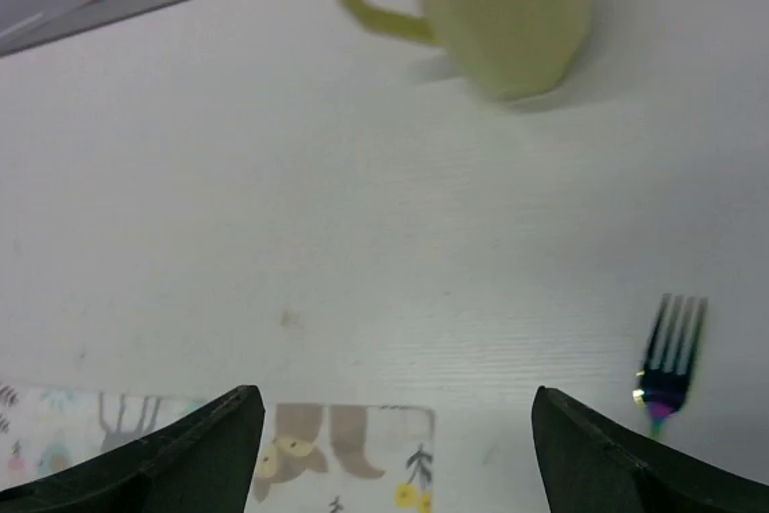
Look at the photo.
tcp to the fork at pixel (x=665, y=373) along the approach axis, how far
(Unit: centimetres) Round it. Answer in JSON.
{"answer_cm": 7}
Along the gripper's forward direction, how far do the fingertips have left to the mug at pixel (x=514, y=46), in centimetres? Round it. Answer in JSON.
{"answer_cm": 19}
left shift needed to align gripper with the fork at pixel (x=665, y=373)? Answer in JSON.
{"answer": false}
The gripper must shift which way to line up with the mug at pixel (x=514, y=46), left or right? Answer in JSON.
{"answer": "right"}
